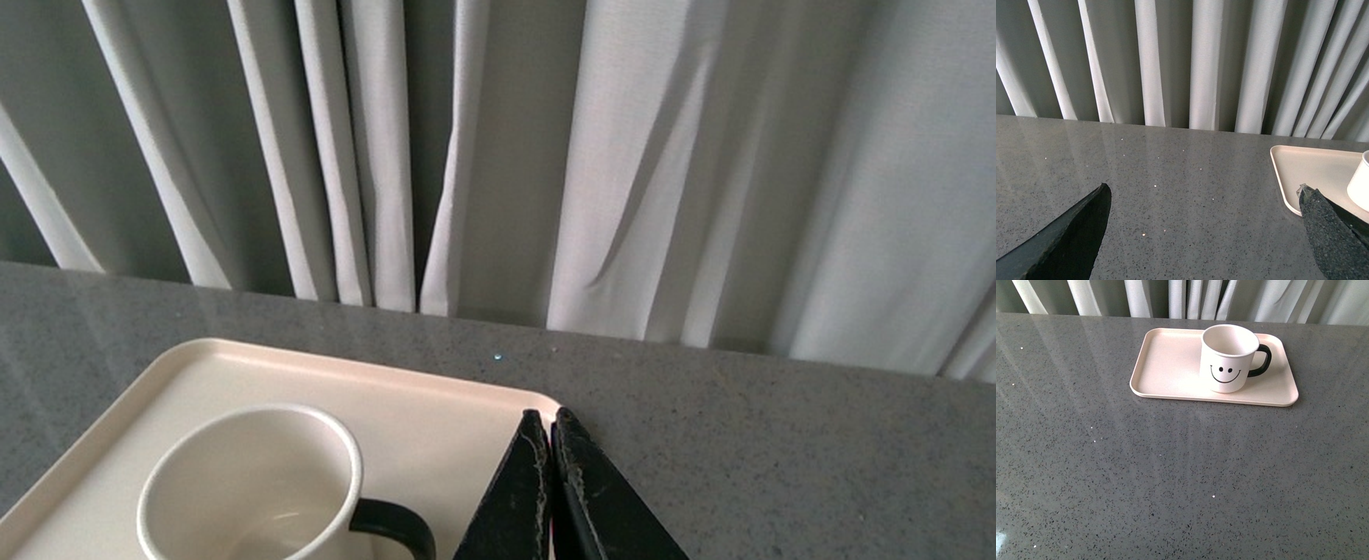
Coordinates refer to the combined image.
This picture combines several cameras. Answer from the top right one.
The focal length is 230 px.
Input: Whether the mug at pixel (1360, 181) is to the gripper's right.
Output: Yes.
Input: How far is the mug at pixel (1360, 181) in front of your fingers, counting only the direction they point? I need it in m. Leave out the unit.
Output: 0.231
